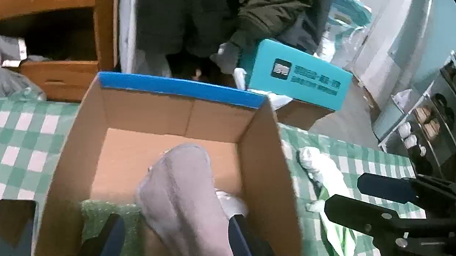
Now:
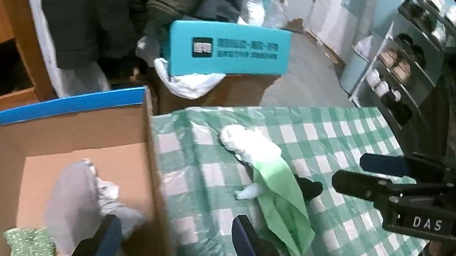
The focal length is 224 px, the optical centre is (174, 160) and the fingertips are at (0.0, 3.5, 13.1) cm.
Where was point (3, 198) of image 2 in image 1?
[85, 165]
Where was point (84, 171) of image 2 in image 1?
[203, 157]
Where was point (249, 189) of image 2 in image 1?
[317, 204]
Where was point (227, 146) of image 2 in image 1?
[304, 164]
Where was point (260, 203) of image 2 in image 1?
[322, 217]
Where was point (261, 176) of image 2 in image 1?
[328, 195]
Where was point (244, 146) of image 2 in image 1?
[319, 167]
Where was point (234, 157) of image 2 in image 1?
[306, 174]
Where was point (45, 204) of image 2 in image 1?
[135, 181]
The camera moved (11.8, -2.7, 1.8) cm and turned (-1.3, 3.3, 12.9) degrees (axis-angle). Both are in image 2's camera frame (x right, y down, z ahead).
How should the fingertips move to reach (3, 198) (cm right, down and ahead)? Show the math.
Same point in image 1: (85, 165)
Lens distortion: too large to triangulate
Depth ≈ 24.2 cm
Right of the camera ≈ -24.1 cm
Down from the camera ≈ 5.4 cm
From the fingertips = (right, down, depth) − fingertips = (-24.1, 5.4, 24.2) − (0.0, 3.5, 13.1) = (-24.1, 1.9, 11.1) cm
Would the fingertips close on that exact spot? no
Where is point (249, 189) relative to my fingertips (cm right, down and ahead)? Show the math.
Same point in image 1: (317, 204)
Lens distortion: too large to triangulate
Depth ≈ 29.6 cm
Right of the camera ≈ 10.3 cm
Down from the camera ≈ 4.1 cm
From the fingertips = (right, down, depth) − fingertips = (10.3, 4.1, 29.6) − (0.0, 3.5, 13.1) = (10.3, 0.6, 16.5) cm
Would the fingertips close on that exact spot? no
